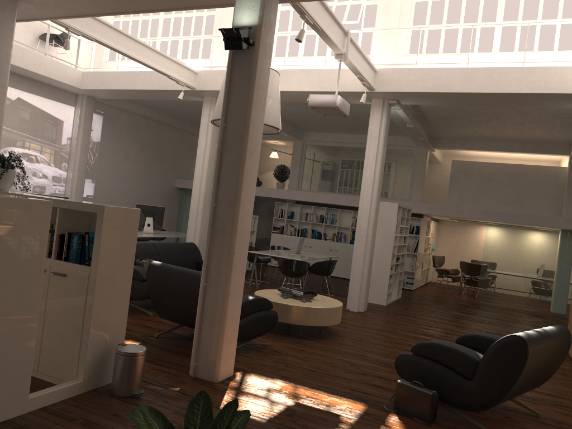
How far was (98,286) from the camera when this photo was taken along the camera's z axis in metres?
5.06

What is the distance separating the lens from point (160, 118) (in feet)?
61.5

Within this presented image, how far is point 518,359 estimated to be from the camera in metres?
4.93

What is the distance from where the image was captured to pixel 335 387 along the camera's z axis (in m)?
6.13

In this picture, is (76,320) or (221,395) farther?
(221,395)

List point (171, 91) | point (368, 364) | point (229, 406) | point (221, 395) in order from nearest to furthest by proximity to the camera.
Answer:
point (229, 406)
point (221, 395)
point (368, 364)
point (171, 91)

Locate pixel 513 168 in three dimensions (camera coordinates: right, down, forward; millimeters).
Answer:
(7678, -1536, 16709)

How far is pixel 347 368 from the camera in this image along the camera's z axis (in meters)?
6.99

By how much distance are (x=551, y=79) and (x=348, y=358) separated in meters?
6.65

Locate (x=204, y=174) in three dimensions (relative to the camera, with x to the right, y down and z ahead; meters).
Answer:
(-2.23, -1.09, 13.52)

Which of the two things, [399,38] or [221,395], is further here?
[399,38]

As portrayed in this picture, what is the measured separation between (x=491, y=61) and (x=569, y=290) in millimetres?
7989

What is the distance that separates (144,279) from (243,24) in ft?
15.7

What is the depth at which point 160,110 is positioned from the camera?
1836 cm

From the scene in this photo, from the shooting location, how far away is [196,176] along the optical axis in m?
13.5

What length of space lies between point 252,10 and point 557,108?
9.00 meters

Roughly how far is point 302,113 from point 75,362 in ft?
39.7

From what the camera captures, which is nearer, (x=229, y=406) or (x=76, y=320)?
(x=229, y=406)

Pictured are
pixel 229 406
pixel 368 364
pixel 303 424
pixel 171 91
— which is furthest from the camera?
pixel 171 91

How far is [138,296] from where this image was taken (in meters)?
8.59

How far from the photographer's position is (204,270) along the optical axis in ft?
19.3

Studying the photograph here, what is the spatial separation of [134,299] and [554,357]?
21.1 ft

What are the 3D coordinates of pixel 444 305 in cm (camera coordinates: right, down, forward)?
(462, 264, 1439)
